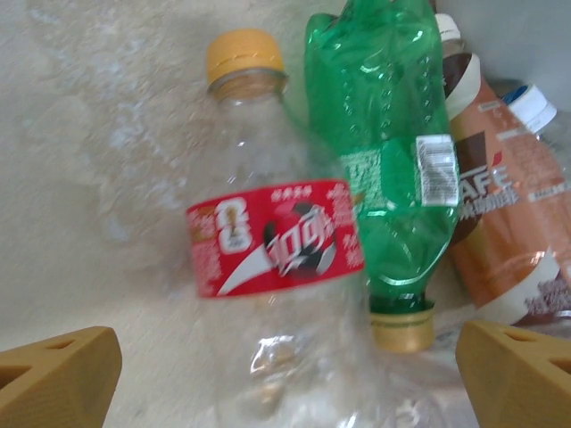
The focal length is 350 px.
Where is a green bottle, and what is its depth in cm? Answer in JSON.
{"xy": [373, 57], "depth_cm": 14.7}
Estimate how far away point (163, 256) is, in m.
0.14
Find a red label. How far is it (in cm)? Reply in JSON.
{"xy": [264, 240], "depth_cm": 10.1}
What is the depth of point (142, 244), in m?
0.14
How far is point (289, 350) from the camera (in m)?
0.10
